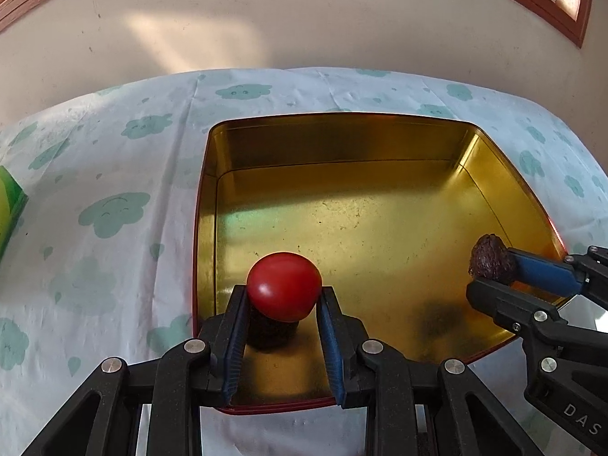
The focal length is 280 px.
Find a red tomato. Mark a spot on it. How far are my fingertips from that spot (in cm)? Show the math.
Where the fingertips would meet: at (281, 293), depth ≈ 13.1 cm
Red tomato: at (284, 282), depth ≈ 10.5 cm
Ahead = object depth − fingertip depth = 10.5 − 13.1 = -2.6 cm
Right of the fingertips ≈ 0.1 cm
Down from the fingertips ≈ -1.1 cm
Distance = √(ahead² + right² + down²) = √((-2.6)² + 0.1² + (-1.1)²) = 2.8 cm
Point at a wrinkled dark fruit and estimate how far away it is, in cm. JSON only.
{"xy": [492, 262], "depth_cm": 11.0}
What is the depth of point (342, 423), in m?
0.11
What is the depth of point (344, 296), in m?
0.16
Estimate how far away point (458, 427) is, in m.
0.04
